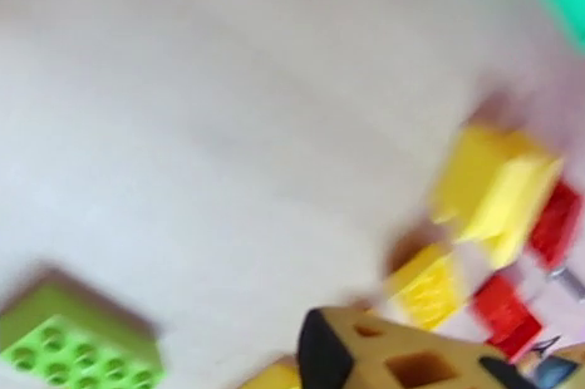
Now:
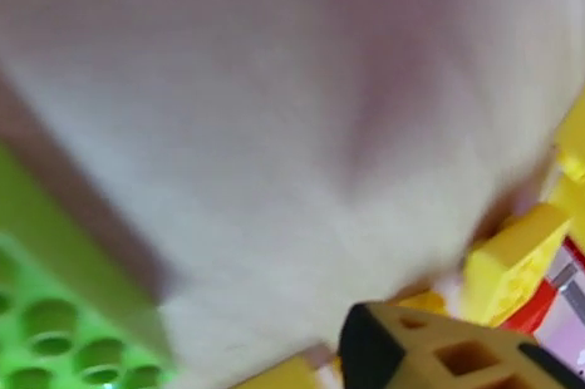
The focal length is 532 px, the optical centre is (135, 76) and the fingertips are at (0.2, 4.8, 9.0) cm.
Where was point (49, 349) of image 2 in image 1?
[86, 364]
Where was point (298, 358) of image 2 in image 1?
[275, 365]
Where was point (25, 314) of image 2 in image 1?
[75, 347]
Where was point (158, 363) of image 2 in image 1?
[150, 368]
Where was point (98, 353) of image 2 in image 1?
[113, 364]
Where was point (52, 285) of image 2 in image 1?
[83, 333]
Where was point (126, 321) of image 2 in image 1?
[129, 348]
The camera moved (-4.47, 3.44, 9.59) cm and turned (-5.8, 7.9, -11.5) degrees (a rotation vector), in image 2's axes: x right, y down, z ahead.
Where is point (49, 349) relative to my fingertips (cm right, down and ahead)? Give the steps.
In image 1: (86, 364)
Lens distortion: too large to triangulate
Estimated depth ≈ 7.5 cm
Right of the camera ≈ -1.4 cm
Down from the camera ≈ 4.3 cm
From the fingertips = (right, down, depth) − fingertips = (-1.4, 4.3, 7.5) − (0.2, 4.8, 9.0) = (-1.6, -0.5, -1.5) cm
Is that point where the fingertips would close? maybe
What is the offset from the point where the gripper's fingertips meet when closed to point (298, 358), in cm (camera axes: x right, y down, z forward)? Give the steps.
In image 1: (275, 365)
Lens distortion: small
Without the rotation = (275, 365) rotated by (5.8, -7.9, 11.5) degrees = (144, 308)
Parallax in x = 144 − 298 = -154 px
Pixels from centre = 144 − 135 = 9 px
Depth = (focal length × move right − pixels from centre × move ahead) / parallax = (532 × (-4.47) − 9 × 9.59) / (-154) = (-2378.04 − 86.31) / (-154) = -2464.35 / (-154) = 16.0 cm
Right of the camera ≈ 5.8 cm
Down from the camera ≈ 10.0 cm
From the fingertips = (right, down, depth) − fingertips = (5.8, 10.0, 16.0) − (0.2, 4.8, 9.0) = (5.6, 5.2, 7.0) cm
Is that point where the fingertips would close? no
